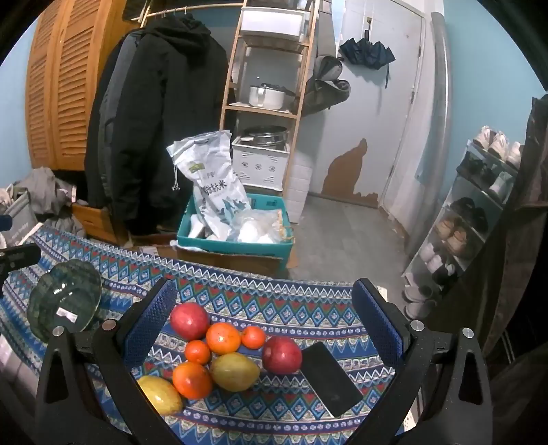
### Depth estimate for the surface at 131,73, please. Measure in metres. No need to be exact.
0.45 m

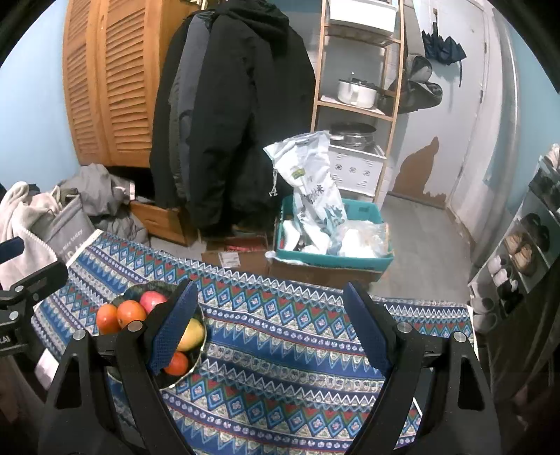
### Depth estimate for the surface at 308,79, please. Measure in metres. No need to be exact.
0.72 m

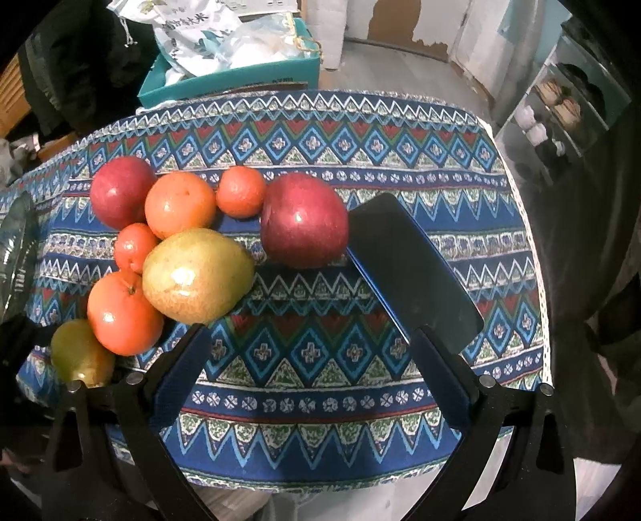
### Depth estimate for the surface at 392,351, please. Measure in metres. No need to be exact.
0.18 m

